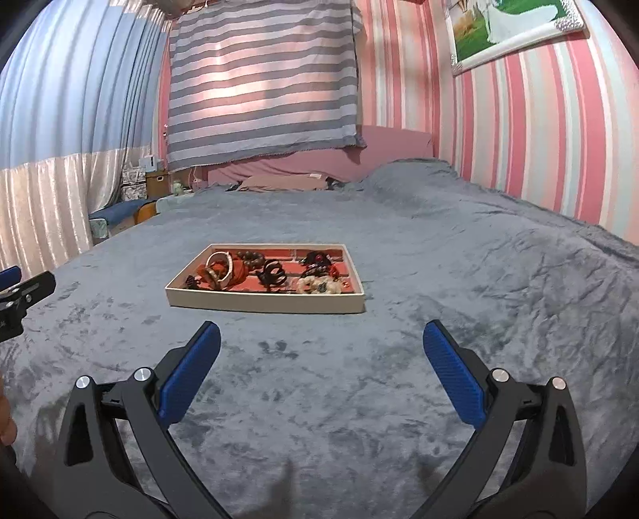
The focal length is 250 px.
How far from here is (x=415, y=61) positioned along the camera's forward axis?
170.4 centimetres

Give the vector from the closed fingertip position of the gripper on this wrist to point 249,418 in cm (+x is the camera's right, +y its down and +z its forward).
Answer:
(-7.2, 12.9, 7.1)

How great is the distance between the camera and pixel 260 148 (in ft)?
6.20

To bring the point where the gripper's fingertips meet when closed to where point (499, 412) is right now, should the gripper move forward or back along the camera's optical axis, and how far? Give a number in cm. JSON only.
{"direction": "back", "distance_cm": 8.2}

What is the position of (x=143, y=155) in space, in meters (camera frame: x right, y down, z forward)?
(-1.841, -1.039, 1.950)

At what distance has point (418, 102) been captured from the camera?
1877 mm

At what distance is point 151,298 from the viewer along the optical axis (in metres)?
0.38

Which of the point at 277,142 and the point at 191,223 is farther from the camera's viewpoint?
the point at 277,142

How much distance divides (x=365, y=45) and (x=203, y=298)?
2474 mm

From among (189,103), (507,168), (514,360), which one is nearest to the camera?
(514,360)

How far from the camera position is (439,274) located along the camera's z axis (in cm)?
48.9

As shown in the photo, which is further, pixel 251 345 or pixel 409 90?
pixel 409 90

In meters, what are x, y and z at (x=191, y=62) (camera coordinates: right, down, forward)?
(-1.191, -1.784, 1.542)

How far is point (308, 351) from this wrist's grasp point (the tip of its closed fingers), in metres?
0.19

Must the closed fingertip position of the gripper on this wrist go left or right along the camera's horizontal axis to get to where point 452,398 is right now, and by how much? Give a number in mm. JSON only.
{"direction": "right", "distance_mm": 50}

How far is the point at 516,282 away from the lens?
36.6 centimetres

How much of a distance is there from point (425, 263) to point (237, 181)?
72.37 inches

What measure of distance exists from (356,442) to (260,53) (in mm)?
2424

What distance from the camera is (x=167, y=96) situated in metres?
1.75

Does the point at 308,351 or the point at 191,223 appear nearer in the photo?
the point at 308,351

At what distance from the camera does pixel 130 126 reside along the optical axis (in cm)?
157.9

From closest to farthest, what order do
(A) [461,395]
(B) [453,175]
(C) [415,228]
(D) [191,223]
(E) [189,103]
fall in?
(A) [461,395] < (C) [415,228] < (D) [191,223] < (B) [453,175] < (E) [189,103]

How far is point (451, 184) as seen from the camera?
1.36 metres

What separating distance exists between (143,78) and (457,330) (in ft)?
9.56

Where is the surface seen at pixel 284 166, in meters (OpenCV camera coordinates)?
(-0.296, -0.733, 1.956)

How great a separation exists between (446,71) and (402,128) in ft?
2.38

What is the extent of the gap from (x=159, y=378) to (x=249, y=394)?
199 mm
